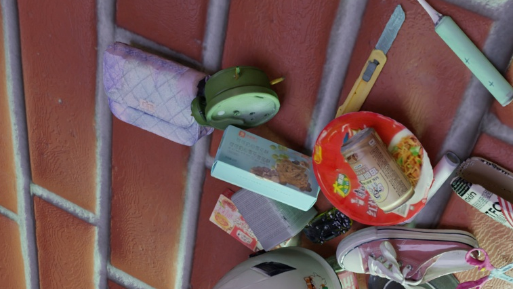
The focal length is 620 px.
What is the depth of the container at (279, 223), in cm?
107.9
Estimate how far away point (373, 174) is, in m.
0.87
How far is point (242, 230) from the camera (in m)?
1.16
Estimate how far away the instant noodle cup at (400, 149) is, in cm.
96.4
